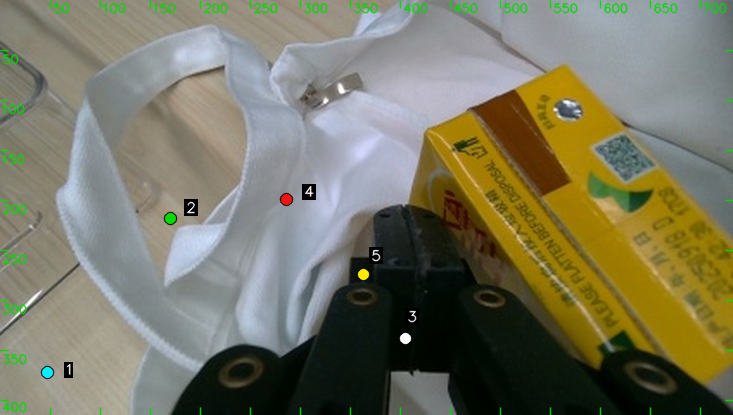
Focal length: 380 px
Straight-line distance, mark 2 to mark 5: 14 centimeters.
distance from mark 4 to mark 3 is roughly 9 centimeters
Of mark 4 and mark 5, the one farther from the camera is mark 4.
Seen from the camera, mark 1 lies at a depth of 16 centimeters.
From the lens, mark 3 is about 8 centimeters away.
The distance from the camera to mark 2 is 19 centimeters.
